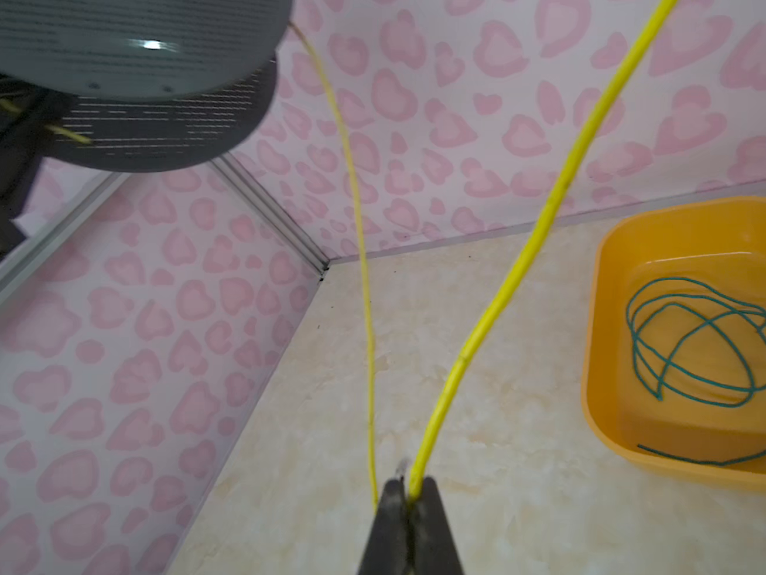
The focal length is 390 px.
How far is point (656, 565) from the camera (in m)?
0.30
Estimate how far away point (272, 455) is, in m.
0.62
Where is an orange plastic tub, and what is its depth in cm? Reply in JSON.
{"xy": [739, 244], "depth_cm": 38.9}
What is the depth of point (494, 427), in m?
0.44
